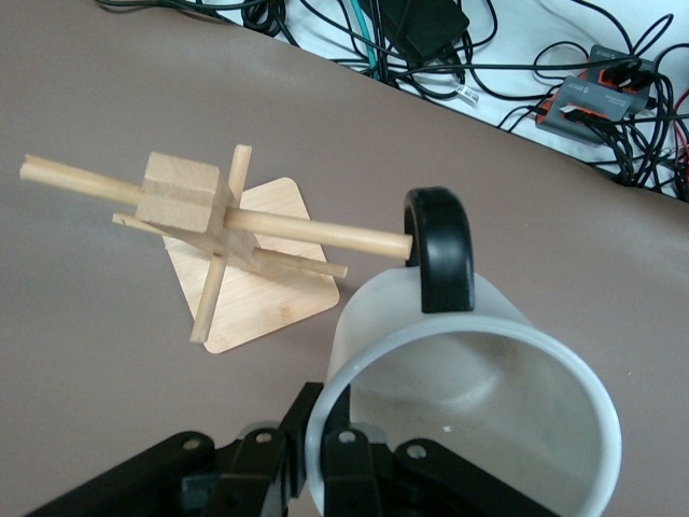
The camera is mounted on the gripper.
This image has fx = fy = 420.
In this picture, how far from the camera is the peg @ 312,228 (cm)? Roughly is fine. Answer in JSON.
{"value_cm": 17}

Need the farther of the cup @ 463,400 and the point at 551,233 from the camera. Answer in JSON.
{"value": "point at 551,233"}

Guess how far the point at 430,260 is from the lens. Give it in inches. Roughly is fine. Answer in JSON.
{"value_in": 5}

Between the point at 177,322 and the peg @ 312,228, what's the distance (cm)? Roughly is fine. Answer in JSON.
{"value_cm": 35}

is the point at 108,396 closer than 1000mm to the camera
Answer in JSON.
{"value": true}

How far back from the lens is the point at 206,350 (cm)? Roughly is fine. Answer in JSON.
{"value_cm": 47}

